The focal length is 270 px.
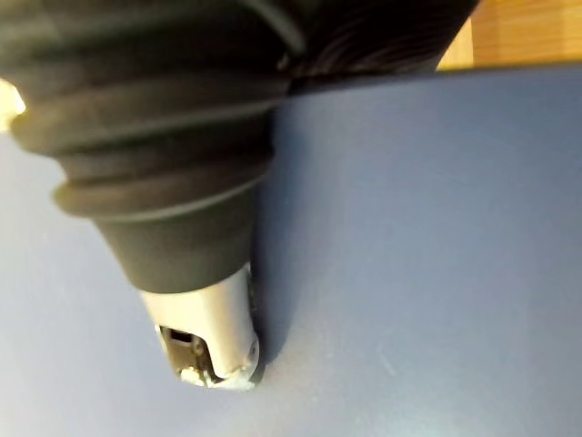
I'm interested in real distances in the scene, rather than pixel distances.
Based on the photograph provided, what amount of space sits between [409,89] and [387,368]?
0.273 feet

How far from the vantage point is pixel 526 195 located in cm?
6.8

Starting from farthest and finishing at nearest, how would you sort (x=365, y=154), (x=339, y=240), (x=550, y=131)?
1. (x=339, y=240)
2. (x=365, y=154)
3. (x=550, y=131)

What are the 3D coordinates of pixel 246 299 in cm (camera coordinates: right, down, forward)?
(-1.1, 2.1, 8.2)

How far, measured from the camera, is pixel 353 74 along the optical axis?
6.7cm

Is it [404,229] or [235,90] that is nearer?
[235,90]

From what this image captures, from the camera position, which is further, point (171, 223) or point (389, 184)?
point (389, 184)

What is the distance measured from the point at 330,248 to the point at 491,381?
59 mm

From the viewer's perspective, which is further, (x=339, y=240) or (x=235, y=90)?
(x=339, y=240)

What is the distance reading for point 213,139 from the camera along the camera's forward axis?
0.057 m

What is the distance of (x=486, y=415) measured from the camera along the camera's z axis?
0.079 meters

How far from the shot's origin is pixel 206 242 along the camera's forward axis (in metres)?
0.062

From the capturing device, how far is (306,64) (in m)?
0.069

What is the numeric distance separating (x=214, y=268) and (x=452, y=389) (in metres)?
0.079

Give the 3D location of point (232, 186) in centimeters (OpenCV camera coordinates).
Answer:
(-1.1, -1.0, 6.0)

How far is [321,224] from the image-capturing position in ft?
0.331

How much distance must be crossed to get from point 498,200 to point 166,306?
0.299 feet

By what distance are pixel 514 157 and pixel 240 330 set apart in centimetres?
8.1

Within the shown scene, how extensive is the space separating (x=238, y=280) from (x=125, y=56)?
0.176 ft

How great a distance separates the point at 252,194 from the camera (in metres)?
0.068

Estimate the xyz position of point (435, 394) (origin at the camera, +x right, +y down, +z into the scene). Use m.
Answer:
(0.047, 0.051, 0.085)

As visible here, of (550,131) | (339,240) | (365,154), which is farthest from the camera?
(339,240)

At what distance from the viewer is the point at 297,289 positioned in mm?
110
